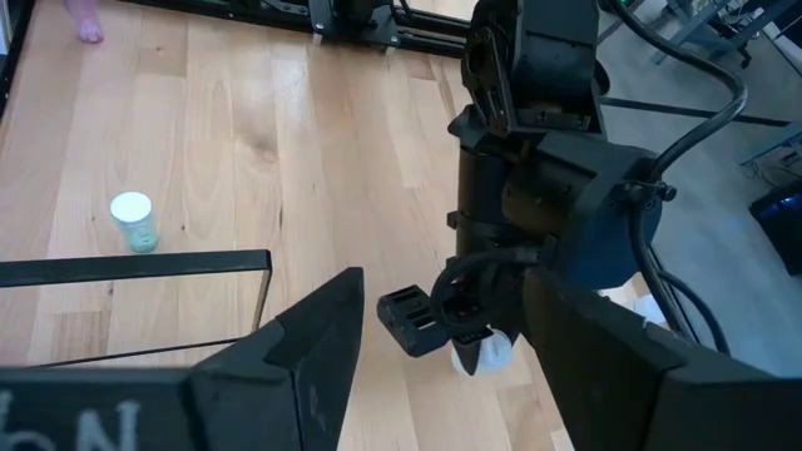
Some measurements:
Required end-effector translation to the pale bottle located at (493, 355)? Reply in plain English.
Go 6.9 centimetres to the right, 17.0 centimetres down and 18.9 centimetres forward.
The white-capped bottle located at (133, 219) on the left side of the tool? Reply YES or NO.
YES
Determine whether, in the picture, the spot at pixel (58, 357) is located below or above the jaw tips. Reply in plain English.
The spot at pixel (58, 357) appears below the jaw tips in the picture.
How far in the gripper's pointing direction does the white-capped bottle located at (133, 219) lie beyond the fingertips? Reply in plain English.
Approx. 18.6 centimetres.
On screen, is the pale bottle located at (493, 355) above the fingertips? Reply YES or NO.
NO.
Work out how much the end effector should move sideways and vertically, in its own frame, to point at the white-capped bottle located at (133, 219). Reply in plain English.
The alignment correction needed for the white-capped bottle located at (133, 219) in the gripper's own frame is 20.9 centimetres to the left and 4.7 centimetres down.
